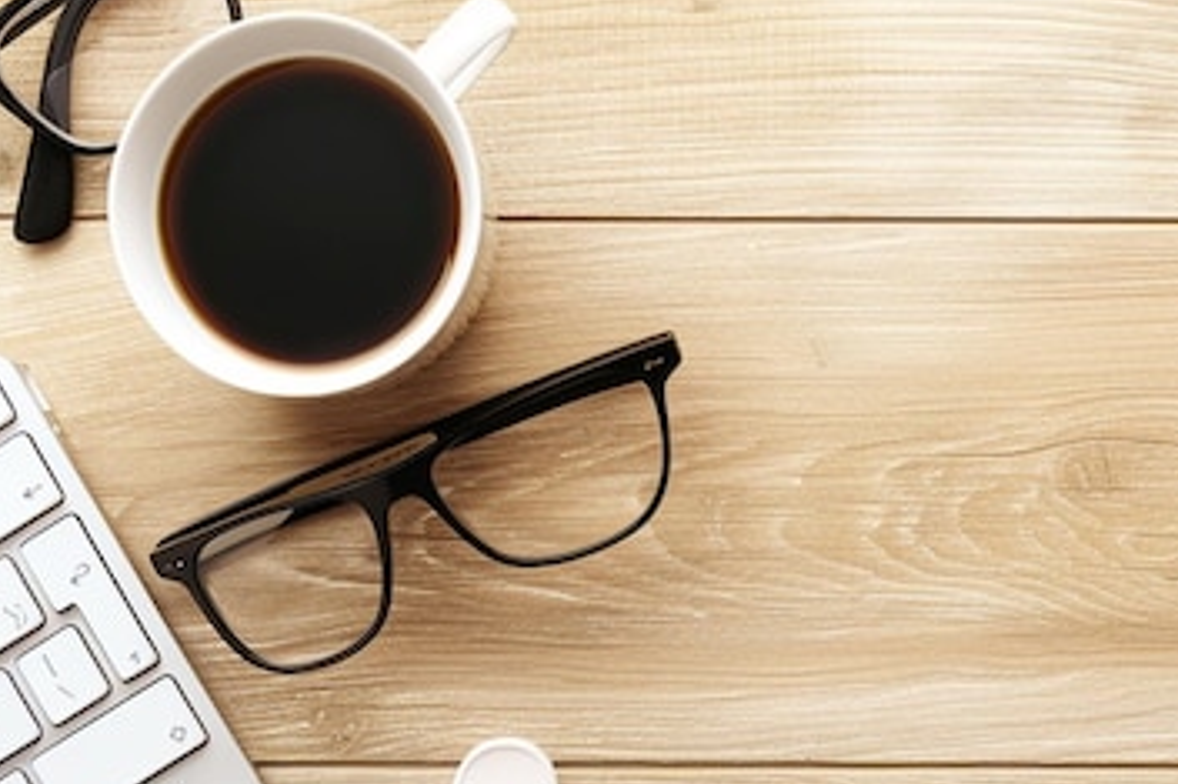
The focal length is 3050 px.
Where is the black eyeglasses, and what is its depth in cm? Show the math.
Position in the image: (458, 468)
Edge pixels: (198, 602), (665, 415)
Apparent size = √((665 − 198)² + (602 − 415)²) = 503 px
Actual size ≈ 12.4 cm
Depth = focal length × actual size / apparent size = 3050 × 12.4 / 503 = 75.2 cm
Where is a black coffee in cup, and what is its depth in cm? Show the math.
Position in the image: (308, 208)
Edge pixels: (245, 348), (372, 71)
Apparent size = √((372 − 245)² + (348 − 71)²) = 305 px
Actual size ≈ 7.1 cm
Depth = focal length × actual size / apparent size = 3050 × 7.1 / 305 = 71.0 cm
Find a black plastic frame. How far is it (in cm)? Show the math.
Position in the image: (418, 485)
Edge pixels: (165, 578), (679, 358)
Apparent size = √((679 − 165)² + (578 − 358)²) = 559 px
Actual size ≈ 13.5 cm
Depth = focal length × actual size / apparent size = 3050 × 13.5 / 559 = 73.7 cm
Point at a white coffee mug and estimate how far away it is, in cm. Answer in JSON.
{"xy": [308, 198], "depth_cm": 71.5}
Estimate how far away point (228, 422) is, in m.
0.754
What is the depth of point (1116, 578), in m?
0.753
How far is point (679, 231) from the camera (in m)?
0.752
